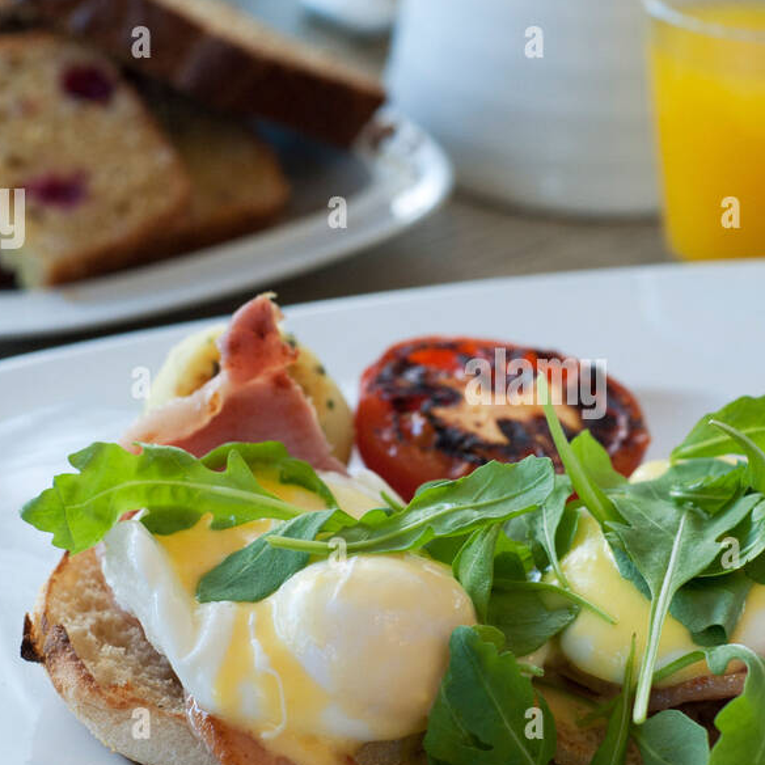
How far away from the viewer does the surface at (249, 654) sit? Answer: 53.8 centimetres.
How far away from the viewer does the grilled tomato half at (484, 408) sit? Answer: 65.9 centimetres.
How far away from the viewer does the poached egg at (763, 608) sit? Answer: 55.2 centimetres.
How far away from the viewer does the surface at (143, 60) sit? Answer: 81.9 centimetres.
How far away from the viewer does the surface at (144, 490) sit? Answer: 55.1 centimetres.
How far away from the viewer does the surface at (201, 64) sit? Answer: 81.6 centimetres.
